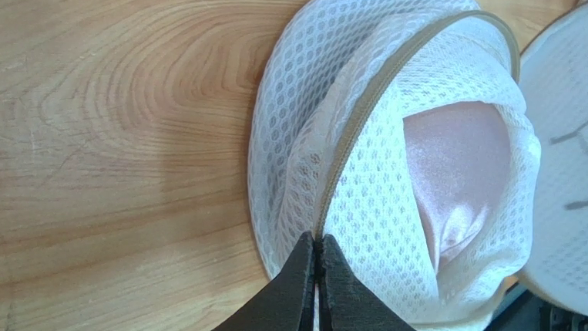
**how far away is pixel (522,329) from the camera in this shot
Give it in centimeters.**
39 centimeters

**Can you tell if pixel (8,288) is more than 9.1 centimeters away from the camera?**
Yes

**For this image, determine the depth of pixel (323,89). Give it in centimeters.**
18 centimeters

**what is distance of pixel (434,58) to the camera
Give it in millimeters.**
173 millimeters

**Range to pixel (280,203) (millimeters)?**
172 millimeters

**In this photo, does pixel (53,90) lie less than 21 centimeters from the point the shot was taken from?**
Yes

